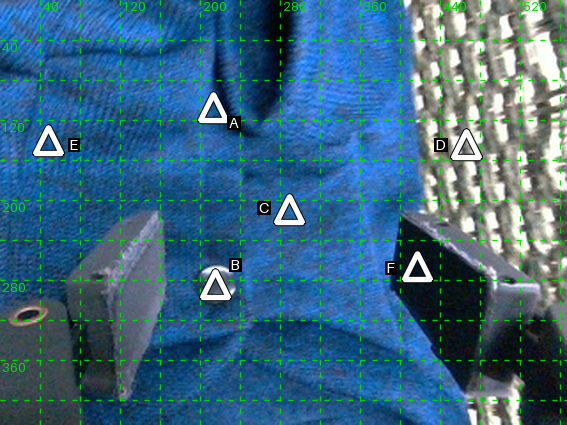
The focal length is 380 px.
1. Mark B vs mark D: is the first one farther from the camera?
no
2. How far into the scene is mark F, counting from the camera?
around 9.4 centimetres
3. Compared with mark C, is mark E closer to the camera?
yes
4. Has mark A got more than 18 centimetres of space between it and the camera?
no
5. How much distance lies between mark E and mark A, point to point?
around 5.0 centimetres
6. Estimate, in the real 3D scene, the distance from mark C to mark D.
around 8.9 centimetres
